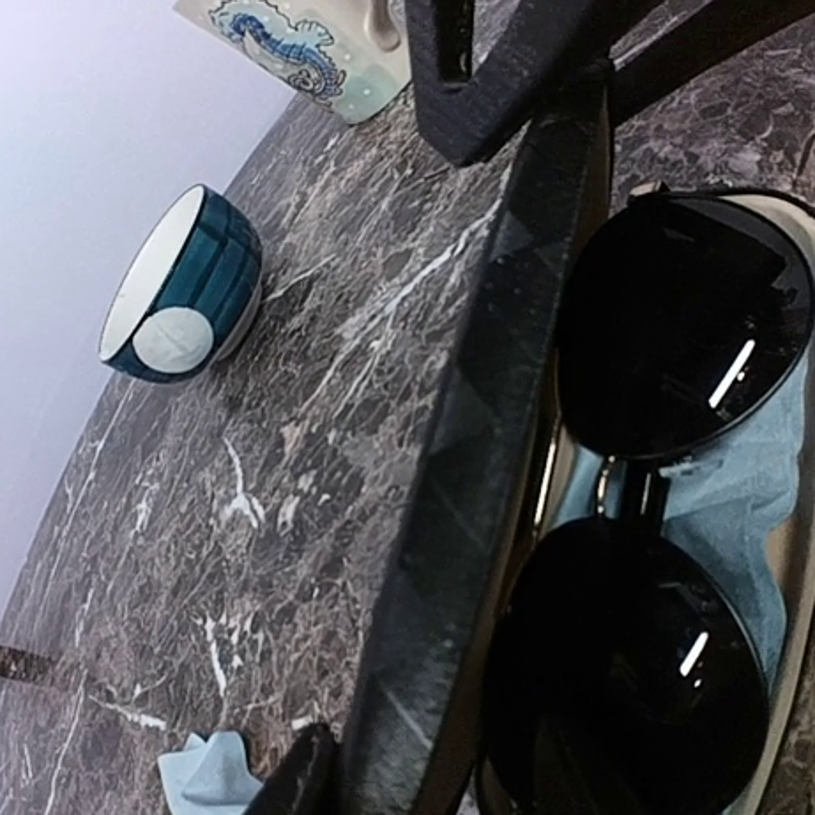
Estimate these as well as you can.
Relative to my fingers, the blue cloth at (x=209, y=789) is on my left.
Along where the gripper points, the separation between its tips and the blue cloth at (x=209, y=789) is 4.4 centimeters.
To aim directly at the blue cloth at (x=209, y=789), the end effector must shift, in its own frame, down.
